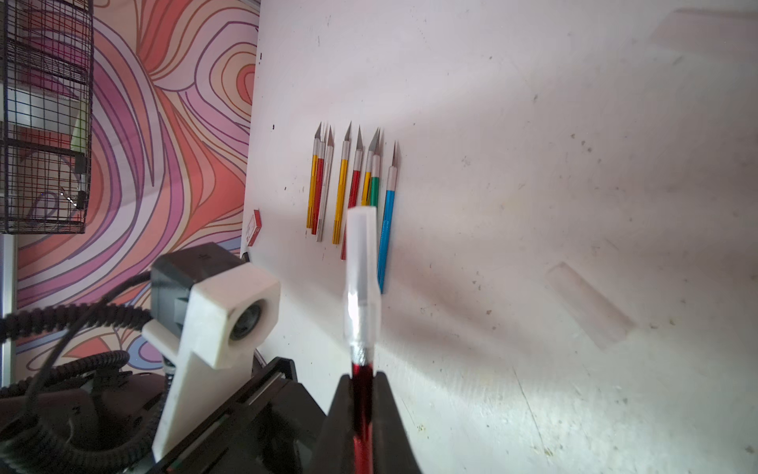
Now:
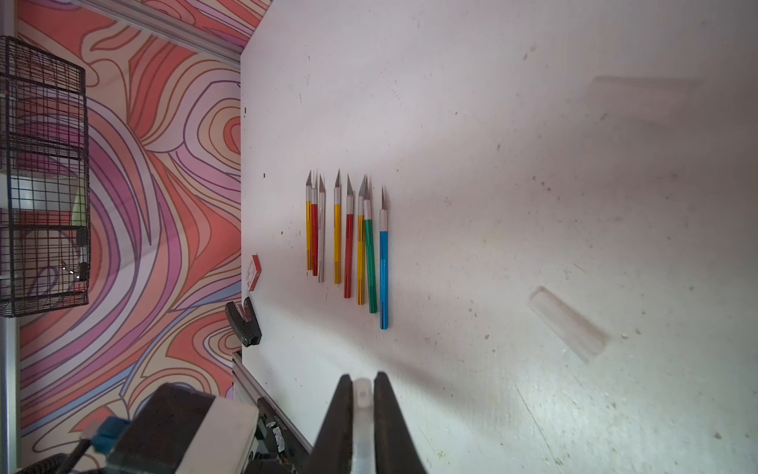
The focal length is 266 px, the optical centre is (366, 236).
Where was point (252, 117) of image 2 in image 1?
[267, 64]
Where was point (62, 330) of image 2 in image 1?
[60, 257]
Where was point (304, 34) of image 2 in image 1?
out of view
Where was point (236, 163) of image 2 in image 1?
[247, 113]
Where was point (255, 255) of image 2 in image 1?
[256, 210]
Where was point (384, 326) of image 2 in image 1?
[379, 291]
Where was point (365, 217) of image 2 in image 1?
[372, 174]
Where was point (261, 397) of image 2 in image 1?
[251, 352]
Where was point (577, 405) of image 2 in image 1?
[581, 395]
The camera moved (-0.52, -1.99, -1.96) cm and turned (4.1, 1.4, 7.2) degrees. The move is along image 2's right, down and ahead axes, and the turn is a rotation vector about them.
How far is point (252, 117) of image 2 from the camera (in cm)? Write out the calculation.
In image 1: (267, 64)
Lens distortion: small, but non-square pixels can throw off triangulation
Estimated depth ≈ 58.9 cm
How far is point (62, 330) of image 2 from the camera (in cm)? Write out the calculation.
In image 1: (60, 257)
Lens distortion: small
Without the rotation = (60, 257) rotated by (-4.1, -1.4, -7.2) degrees = (47, 318)
Parallax in x = 47 - 62 = -15 px
Pixels from centre = 47 - 366 = -319 px
Depth = (focal length × move right - pixels from centre × move ahead) / parallax = (266 × (-0.52) - (-319) × (-1.96)) / (-15) = (-138.32 - 625.24) / (-15) = -763.56 / (-15) = 50.9 cm
